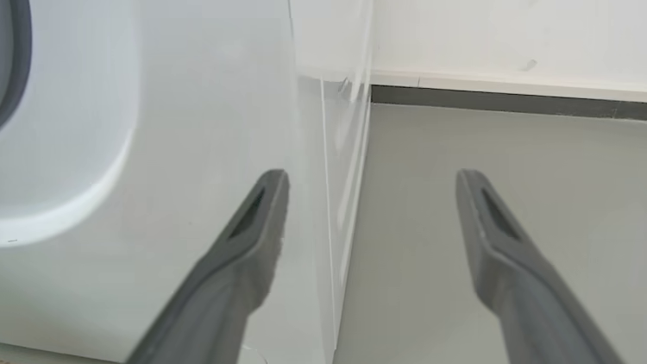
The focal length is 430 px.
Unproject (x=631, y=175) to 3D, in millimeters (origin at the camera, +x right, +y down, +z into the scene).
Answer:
(550, -11, 703)

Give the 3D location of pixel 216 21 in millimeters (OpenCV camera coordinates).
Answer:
(-47, -71, 188)

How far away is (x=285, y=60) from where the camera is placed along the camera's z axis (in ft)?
0.643

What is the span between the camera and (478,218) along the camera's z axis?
0.091 metres

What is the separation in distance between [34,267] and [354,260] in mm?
382

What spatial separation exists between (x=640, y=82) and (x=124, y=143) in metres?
0.903

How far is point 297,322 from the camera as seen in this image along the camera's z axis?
371 mm

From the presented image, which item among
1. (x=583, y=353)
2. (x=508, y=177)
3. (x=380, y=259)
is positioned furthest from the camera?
(x=508, y=177)

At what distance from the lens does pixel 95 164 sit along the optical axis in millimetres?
294

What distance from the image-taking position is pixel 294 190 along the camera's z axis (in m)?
0.257

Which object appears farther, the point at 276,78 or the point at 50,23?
the point at 50,23

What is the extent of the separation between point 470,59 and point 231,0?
28.79 inches

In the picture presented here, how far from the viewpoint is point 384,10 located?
0.785 meters

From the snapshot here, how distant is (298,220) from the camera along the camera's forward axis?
0.276m

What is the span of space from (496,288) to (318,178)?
197mm

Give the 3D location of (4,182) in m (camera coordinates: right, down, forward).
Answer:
(-0.237, 0.000, 0.335)

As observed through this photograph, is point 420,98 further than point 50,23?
Yes

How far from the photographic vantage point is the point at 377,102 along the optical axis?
3.029 ft

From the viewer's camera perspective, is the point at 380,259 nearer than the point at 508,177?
Yes

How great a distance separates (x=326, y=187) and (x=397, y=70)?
24.48 inches

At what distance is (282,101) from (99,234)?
19.2cm

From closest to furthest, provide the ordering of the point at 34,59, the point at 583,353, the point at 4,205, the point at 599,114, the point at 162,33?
the point at 583,353, the point at 162,33, the point at 34,59, the point at 4,205, the point at 599,114

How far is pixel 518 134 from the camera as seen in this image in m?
0.813
